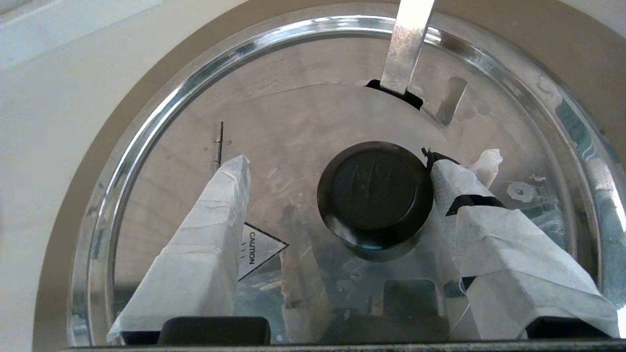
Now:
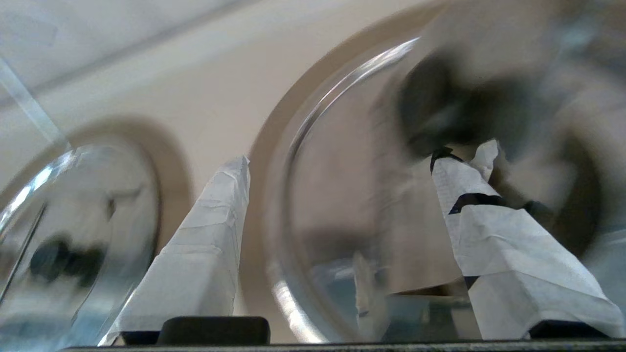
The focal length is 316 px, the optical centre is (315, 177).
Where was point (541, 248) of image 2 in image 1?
on the gripper
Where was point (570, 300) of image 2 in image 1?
on the gripper
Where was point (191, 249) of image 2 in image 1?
on the gripper
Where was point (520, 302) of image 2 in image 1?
on the gripper
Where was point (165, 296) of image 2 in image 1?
on the gripper
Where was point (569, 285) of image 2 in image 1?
on the gripper
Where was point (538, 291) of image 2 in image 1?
on the gripper
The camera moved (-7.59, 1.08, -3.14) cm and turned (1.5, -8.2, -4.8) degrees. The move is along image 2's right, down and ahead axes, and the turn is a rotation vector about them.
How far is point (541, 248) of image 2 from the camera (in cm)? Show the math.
In image 1: it moves with the camera, so can't triangulate
Depth by eye ≈ 7.5 cm
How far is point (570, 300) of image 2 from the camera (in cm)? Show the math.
In image 1: it moves with the camera, so can't triangulate
Depth by eye ≈ 6.3 cm
